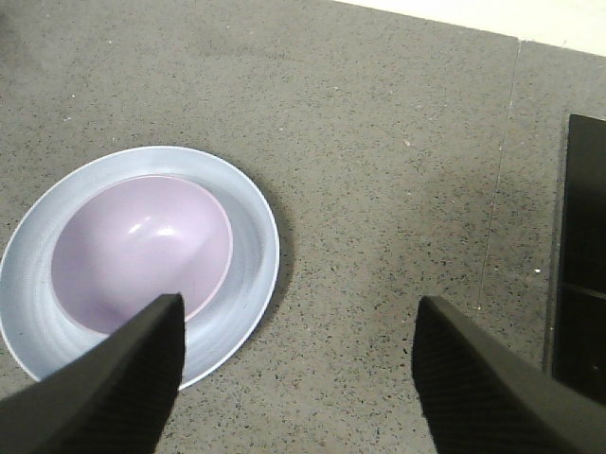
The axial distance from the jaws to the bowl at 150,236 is 27.2 centimetres.
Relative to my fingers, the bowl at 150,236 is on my left.
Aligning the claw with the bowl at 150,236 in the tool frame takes 12.9 centimetres left and 9.7 centimetres down.
